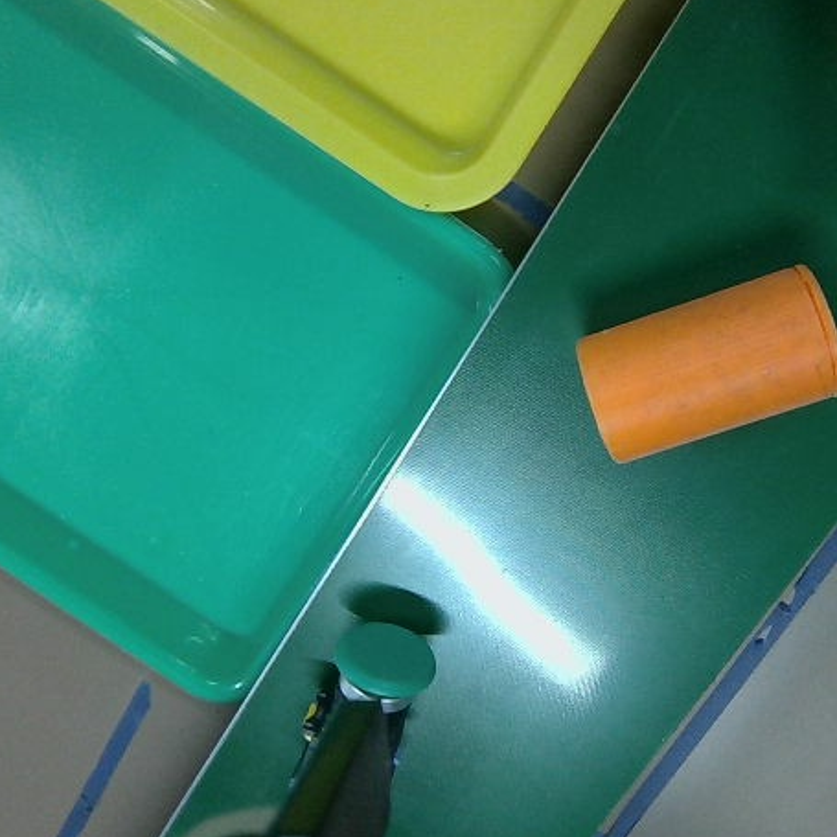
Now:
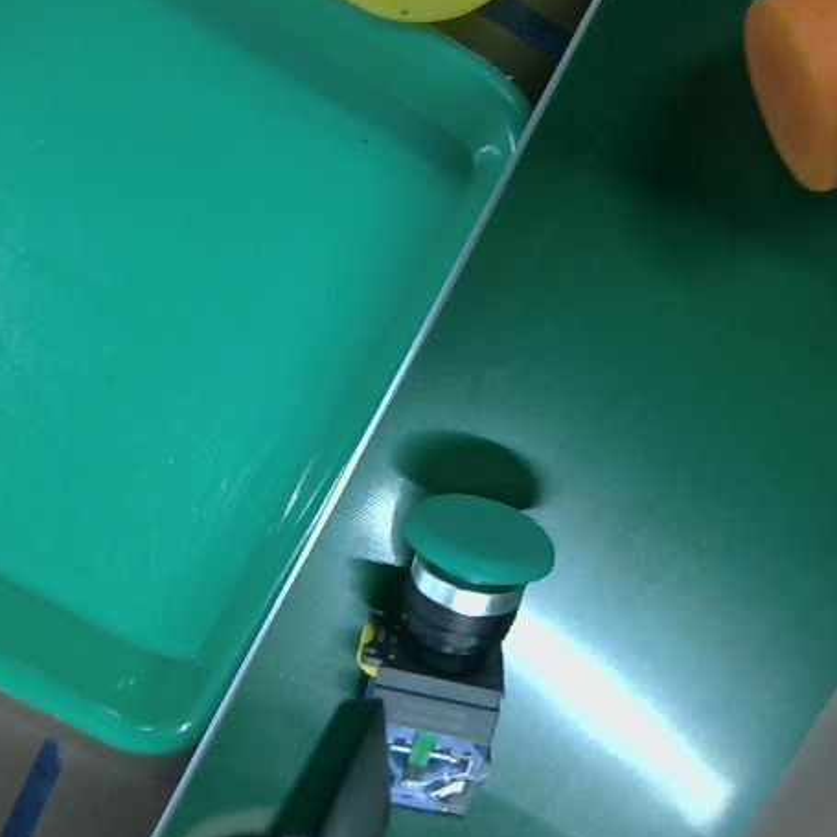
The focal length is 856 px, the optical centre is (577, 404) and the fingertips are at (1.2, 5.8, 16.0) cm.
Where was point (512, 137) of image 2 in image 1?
[498, 294]
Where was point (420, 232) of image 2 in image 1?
[432, 347]
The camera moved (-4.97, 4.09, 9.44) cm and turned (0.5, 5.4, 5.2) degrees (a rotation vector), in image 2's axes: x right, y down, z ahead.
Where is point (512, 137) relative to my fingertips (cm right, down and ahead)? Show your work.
Same point in image 1: (498, 294)
Lens distortion: small
With the camera's turn undone = (498, 294) rotated by (-0.5, -5.4, -5.2) degrees = (406, 312)
Shift in y = 312 - 137 = 175 px
Pixels from centre = 312 - 404 = -92 px
Depth = (focal length · move down - pixels from centre · move ahead) / shift = (856 · 4.09 - (-92) · 9.44) / 175 = (3501.04 - (-868.48)) / 175 = 4369.52 / 175 = 25.0 cm
Right of the camera = (x - centre x) · depth / focal length = (512 - 577) · 25.0 / 856 = -1.9 cm
Down from the camera = (y - centre y) · depth / focal length = (137 - 404) · 25.0 / 856 = -7.8 cm
Offset = (right, down, depth) - fingertips = (-1.9, -7.8, 25.0) - (1.2, 5.8, 16.0) = (-3.1, -13.6, 9.0) cm
Between the fingers? no
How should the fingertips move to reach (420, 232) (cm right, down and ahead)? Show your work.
Same point in image 1: (432, 347)
Lens distortion: small
With the camera's turn undone = (432, 347) rotated by (-0.5, -5.4, -5.2) degrees = (343, 371)
Shift in y = 371 - 232 = 139 px
Pixels from centre = 371 - 404 = -33 px
Depth = (focal length · move down - pixels from centre · move ahead) / shift = (856 · 4.09 - (-33) · 9.44) / 139 = (3501.04 - (-311.52)) / 139 = 3812.56 / 139 = 27.4 cm
Right of the camera = (x - centre x) · depth / focal length = (420 - 577) · 27.4 / 856 = -5.0 cm
Down from the camera = (y - centre y) · depth / focal length = (232 - 404) · 27.4 / 856 = -5.5 cm
Offset = (right, down, depth) - fingertips = (-5.0, -5.5, 27.4) - (1.2, 5.8, 16.0) = (-6.2, -11.3, 11.4) cm
Between the fingers? no
